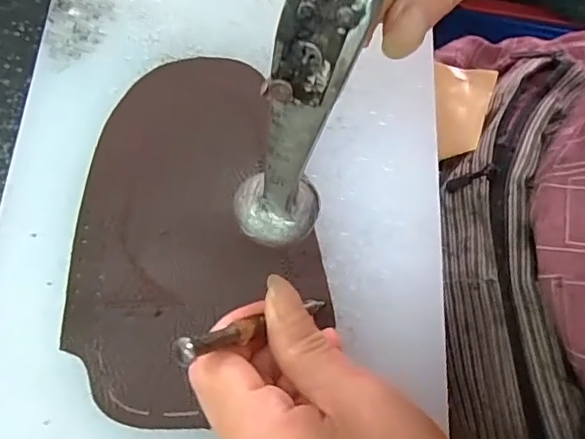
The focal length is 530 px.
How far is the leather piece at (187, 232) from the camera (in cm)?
23.5
